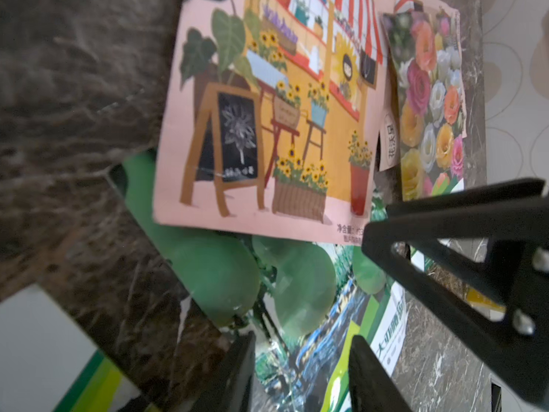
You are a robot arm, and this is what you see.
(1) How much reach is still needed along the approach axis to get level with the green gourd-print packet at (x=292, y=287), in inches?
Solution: 0.8 inches forward.
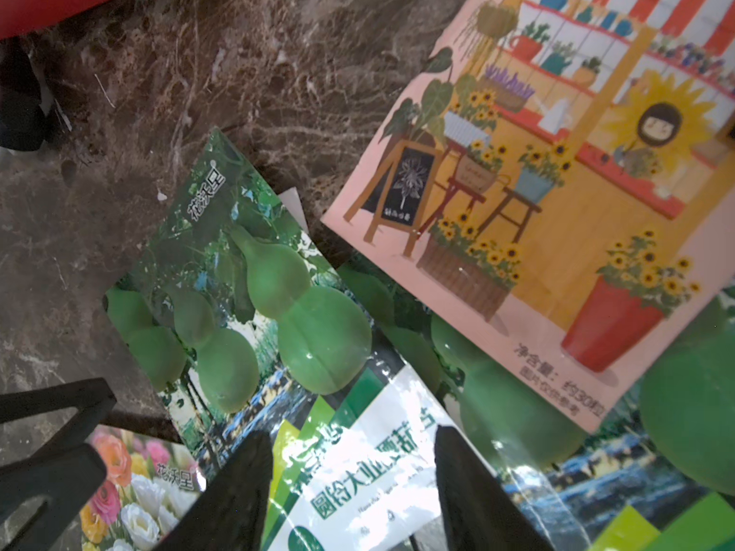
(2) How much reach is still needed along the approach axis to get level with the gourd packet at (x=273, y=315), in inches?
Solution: 2.2 inches forward.
